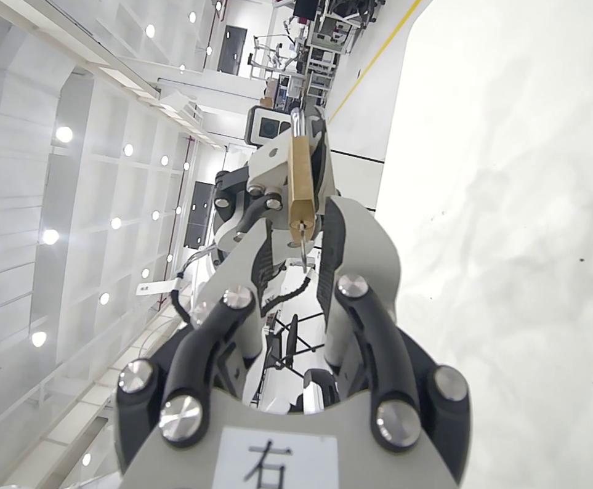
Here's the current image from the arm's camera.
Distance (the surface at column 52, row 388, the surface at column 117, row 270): 197.4 cm
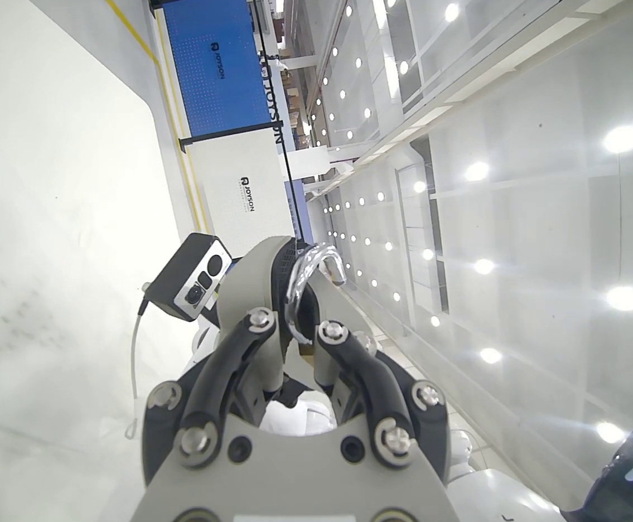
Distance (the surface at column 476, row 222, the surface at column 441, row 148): 187.0 cm
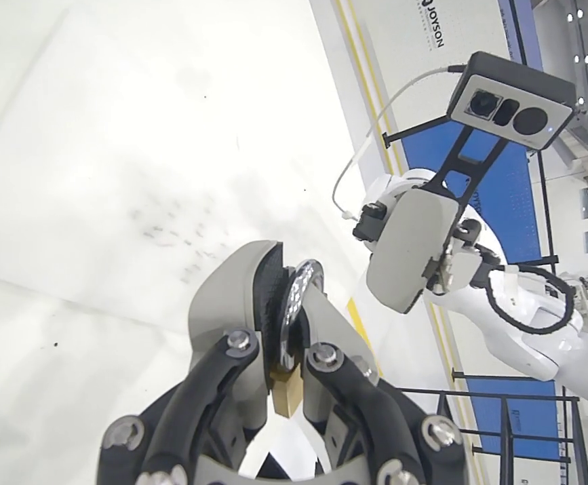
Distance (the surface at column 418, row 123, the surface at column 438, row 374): 252.9 cm
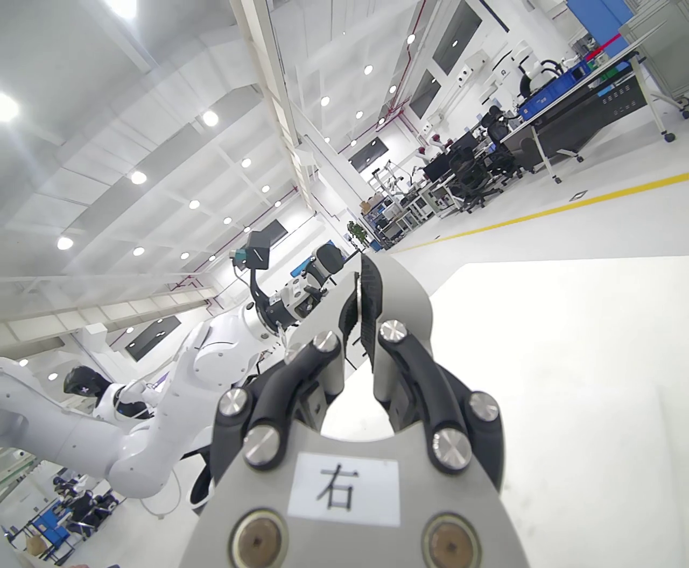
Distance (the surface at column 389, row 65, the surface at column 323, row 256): 649.8 cm
